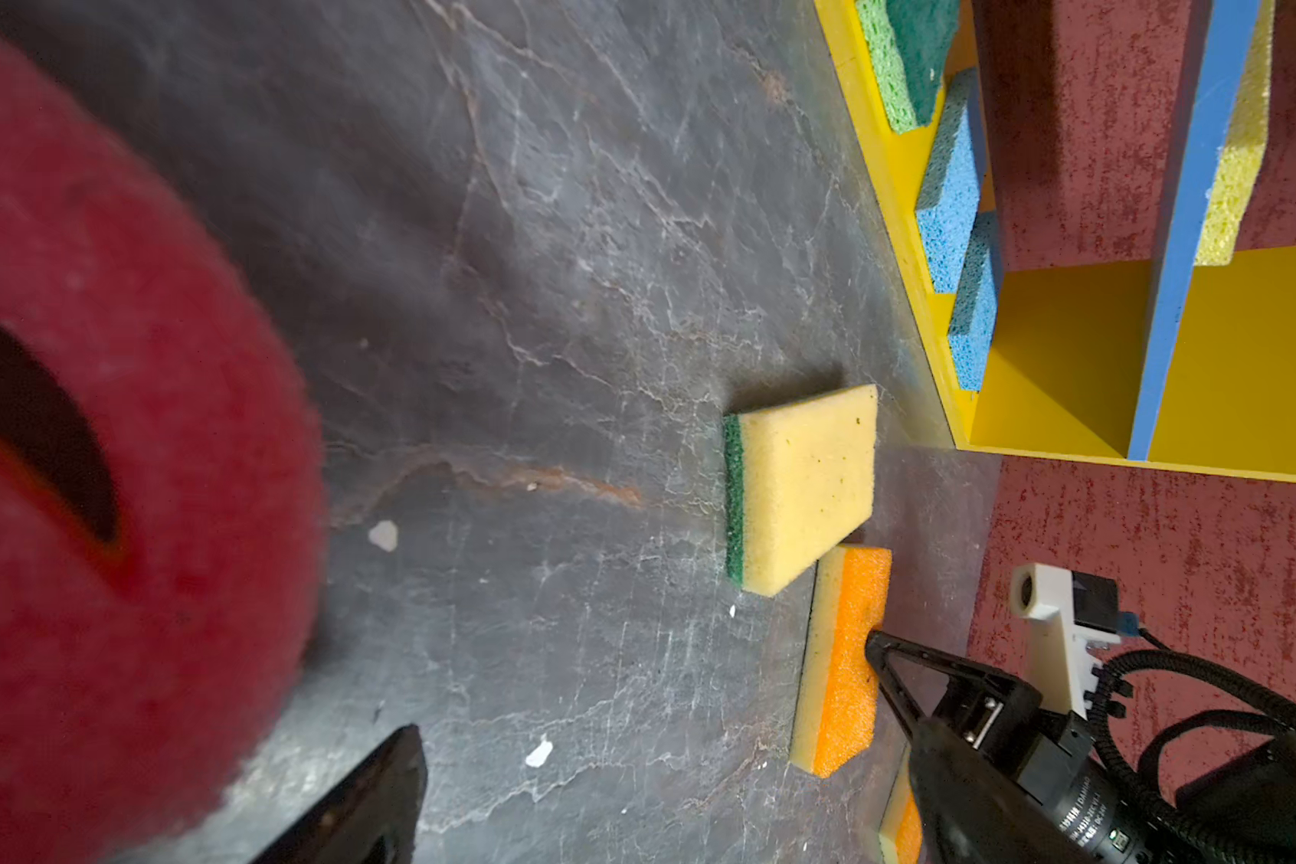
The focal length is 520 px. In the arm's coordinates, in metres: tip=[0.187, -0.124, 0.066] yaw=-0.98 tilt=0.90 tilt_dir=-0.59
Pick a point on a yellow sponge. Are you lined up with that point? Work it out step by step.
Yellow sponge: at (1242, 155)
Where the gripper would land if lowered straight down: (480, 641)
Error right in the image ~ 0.304 m
Error up in the image ~ 0.156 m
Image right, in the arm's axes = (cos(yaw), sin(yaw)) = (cos(-0.98), sin(-0.98)) = (0.557, -0.830)
Image up, in the arm's axes = (-sin(yaw), cos(yaw)) = (0.830, 0.557)
Move = error right * image right + error up * image up = 0.304 * (0.557, -0.830) + 0.156 * (0.830, 0.557) = (0.299, -0.165) m
New position = tip + move = (0.187, -0.124) + (0.299, -0.165) = (0.486, -0.289) m
Distance to move = sqrt(0.299**2 + (-0.165)**2) = 0.342 m
Lined up (within 0.02 m)? 0.342 >= 0.02, so no
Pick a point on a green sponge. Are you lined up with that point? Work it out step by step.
Green sponge: at (931, 40)
Where the gripper would land if lowered straight down: (480, 641)
Error right in the image ~ 0.239 m
Error up in the image ~ 0.216 m
Image right, in the arm's axes = (cos(yaw), sin(yaw)) = (cos(-0.98), sin(-0.98)) = (0.557, -0.830)
Image up, in the arm's axes = (-sin(yaw), cos(yaw)) = (0.830, 0.557)
Move = error right * image right + error up * image up = 0.239 * (0.557, -0.830) + 0.216 * (0.830, 0.557) = (0.312, -0.078) m
New position = tip + move = (0.187, -0.124) + (0.312, -0.078) = (0.499, -0.202) m
Distance to move = sqrt(0.312**2 + (-0.078)**2) = 0.322 m
Lined up (within 0.02 m)? 0.322 >= 0.02, so no
